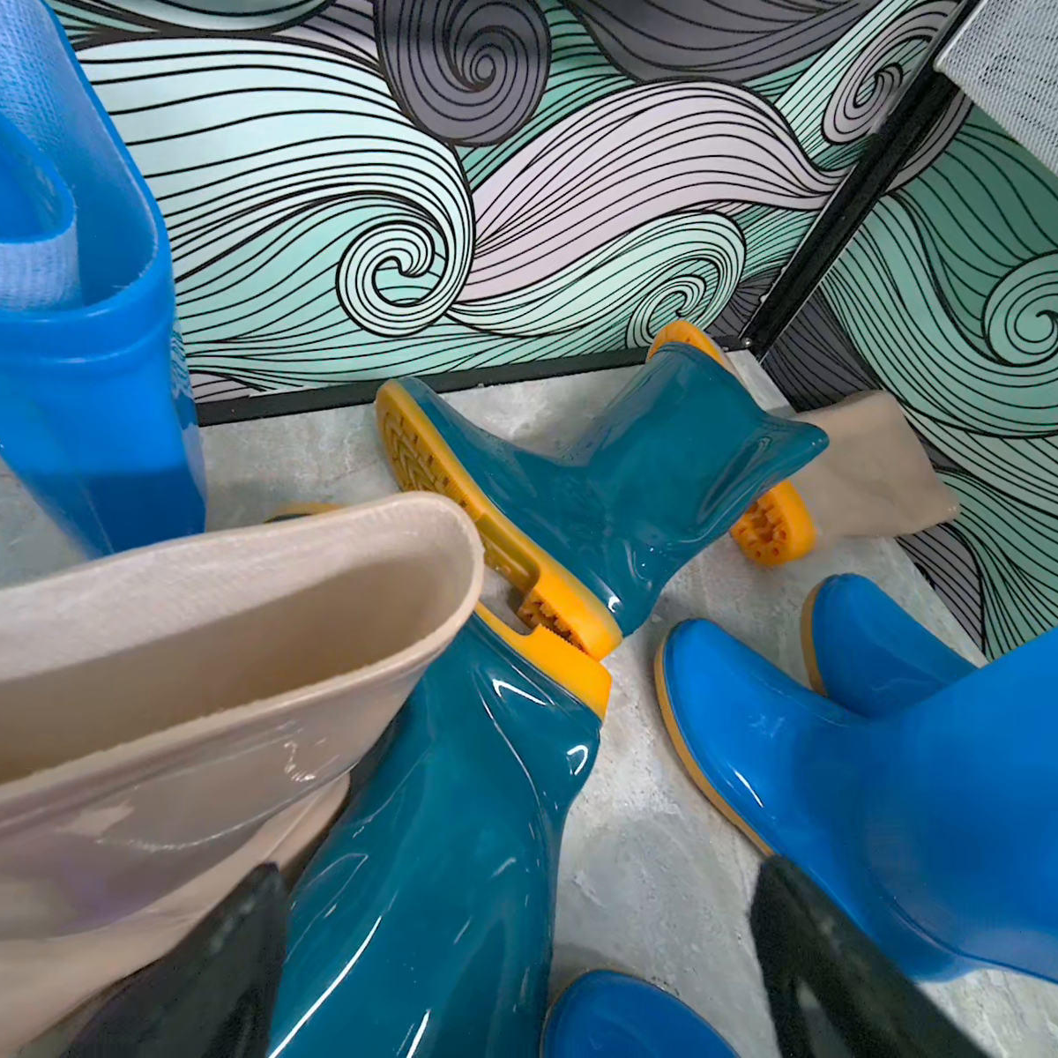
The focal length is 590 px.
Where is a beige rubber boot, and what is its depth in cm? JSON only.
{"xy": [871, 490], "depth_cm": 59.4}
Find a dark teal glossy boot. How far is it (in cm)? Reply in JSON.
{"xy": [424, 897], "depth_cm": 27.6}
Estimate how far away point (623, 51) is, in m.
0.42
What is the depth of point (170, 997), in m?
0.07
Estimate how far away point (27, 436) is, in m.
0.17
